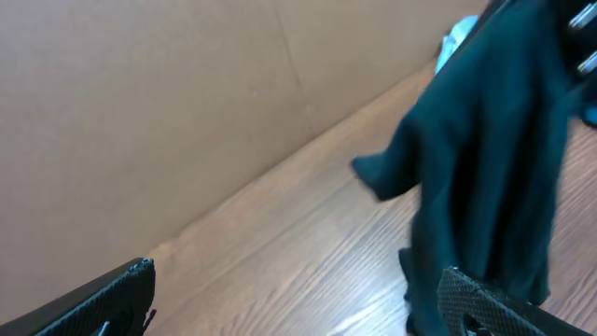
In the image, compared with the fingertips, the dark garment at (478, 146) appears higher.
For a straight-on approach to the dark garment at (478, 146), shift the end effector 86 millimetres right and 18 millimetres up.
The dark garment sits 144 millimetres from the camera.
